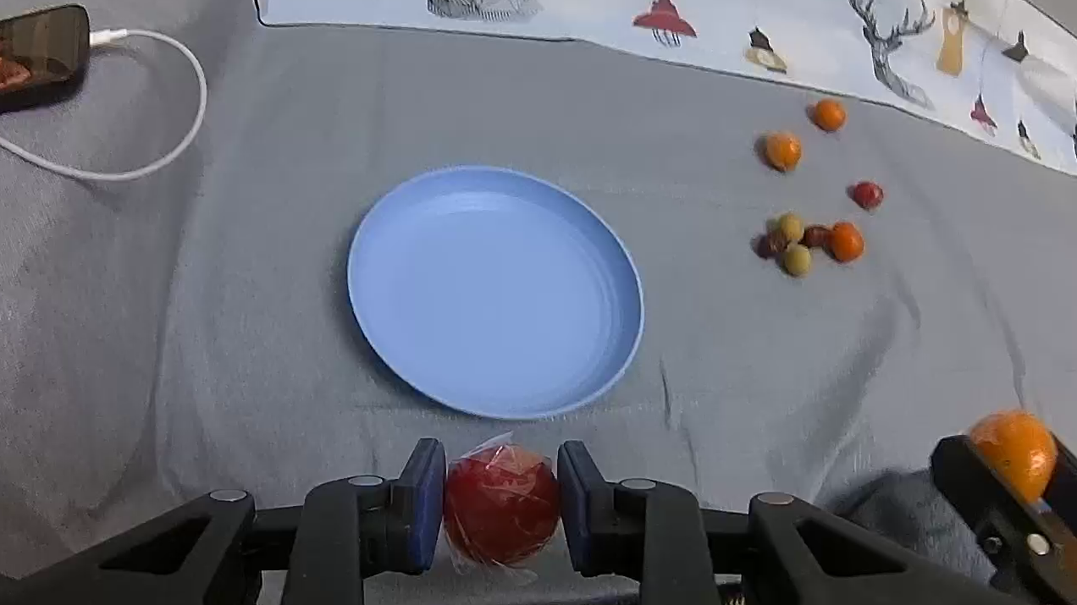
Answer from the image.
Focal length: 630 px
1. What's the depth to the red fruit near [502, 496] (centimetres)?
13.8 centimetres
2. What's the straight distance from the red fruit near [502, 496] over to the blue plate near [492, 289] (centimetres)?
29.7 centimetres
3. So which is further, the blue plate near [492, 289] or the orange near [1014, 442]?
the blue plate
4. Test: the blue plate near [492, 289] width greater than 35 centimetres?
no
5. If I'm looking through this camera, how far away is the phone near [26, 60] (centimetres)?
24.2 centimetres
